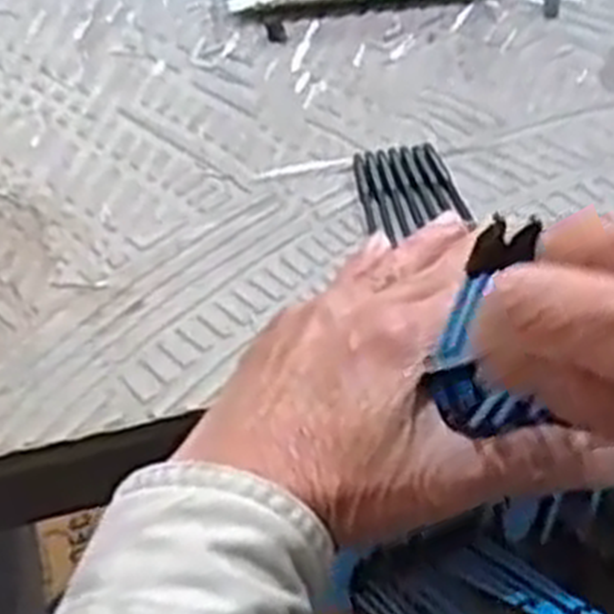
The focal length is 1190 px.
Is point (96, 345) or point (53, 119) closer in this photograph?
point (96, 345)

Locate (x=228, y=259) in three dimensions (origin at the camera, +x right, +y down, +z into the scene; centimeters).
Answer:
(-2.8, -1.7, 43.6)

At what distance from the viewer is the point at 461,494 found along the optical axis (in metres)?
0.33

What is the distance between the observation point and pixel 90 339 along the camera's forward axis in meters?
0.42

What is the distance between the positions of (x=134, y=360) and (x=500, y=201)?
14.5 centimetres

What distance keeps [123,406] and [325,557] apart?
105 mm

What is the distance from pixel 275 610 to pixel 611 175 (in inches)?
8.83

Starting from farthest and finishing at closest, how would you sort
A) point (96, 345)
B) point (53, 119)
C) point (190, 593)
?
point (53, 119) > point (96, 345) > point (190, 593)

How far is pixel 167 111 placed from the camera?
486mm

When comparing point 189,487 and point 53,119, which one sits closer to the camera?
point 189,487

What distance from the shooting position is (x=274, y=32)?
50.9 cm

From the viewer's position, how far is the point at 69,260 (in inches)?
17.38

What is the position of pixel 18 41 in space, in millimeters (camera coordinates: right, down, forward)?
(-119, -109, 520)

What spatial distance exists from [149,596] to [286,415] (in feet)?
0.22

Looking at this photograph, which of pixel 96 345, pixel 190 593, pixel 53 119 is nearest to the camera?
pixel 190 593

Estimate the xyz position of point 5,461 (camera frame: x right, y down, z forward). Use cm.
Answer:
(-9.8, 5.1, 39.3)

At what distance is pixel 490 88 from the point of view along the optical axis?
1.561 ft

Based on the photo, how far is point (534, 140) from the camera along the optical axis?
17.90 inches

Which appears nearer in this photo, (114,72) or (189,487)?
(189,487)

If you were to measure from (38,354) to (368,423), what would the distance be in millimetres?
136

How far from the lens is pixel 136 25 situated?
20.45 inches

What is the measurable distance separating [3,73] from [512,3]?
0.694 ft

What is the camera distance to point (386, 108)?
18.68 inches
